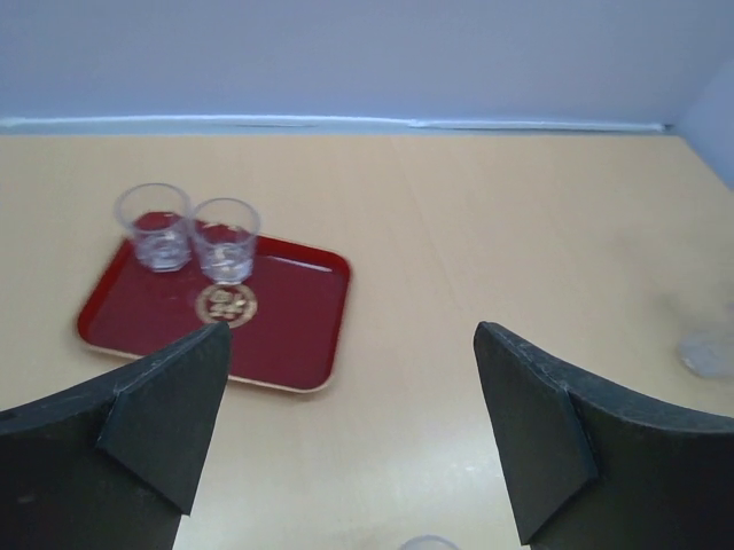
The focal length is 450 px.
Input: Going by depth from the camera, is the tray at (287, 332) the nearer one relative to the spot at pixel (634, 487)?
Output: No.
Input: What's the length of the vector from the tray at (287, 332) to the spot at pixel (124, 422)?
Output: Roughly 35 cm.
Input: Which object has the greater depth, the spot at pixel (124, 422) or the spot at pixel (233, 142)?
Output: The spot at pixel (233, 142).
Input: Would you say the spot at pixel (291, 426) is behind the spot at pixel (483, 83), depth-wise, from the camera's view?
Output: No.
